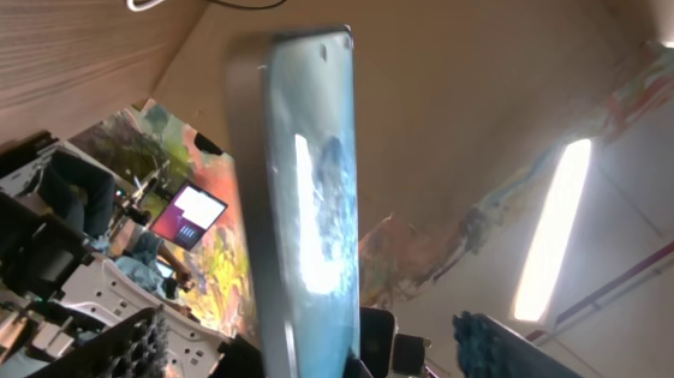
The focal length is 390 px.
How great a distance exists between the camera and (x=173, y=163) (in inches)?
91.91

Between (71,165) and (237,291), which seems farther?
(237,291)

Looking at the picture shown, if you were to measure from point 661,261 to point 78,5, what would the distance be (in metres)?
3.15

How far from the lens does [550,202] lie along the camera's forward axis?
244.5cm

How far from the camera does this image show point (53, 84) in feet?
1.47

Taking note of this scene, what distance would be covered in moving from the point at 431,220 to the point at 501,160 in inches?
8.59

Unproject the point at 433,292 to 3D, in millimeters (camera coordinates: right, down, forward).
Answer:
(727, 786, 2982)

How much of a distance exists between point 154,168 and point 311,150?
2.39 meters

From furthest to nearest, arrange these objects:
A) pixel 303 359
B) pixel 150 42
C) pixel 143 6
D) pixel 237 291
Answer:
pixel 237 291 > pixel 150 42 > pixel 143 6 > pixel 303 359

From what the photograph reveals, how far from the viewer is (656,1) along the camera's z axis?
666mm

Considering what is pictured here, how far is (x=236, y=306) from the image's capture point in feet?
9.60

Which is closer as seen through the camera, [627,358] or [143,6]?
[143,6]

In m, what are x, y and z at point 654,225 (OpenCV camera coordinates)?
(1.969, 0.225, 2.478)

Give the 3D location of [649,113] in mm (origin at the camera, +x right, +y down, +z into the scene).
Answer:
(1863, -452, 2384)

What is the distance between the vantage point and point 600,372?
2.65 m

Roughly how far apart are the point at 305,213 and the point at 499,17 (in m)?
0.83

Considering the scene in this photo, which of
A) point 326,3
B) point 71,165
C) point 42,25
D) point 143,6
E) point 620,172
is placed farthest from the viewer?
point 620,172

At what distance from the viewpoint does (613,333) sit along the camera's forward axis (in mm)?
2599

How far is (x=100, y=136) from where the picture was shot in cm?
209.4

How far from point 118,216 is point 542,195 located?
2.56 meters

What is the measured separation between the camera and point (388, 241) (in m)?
2.83

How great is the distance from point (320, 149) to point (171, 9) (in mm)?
656

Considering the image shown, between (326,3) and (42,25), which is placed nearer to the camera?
(42,25)
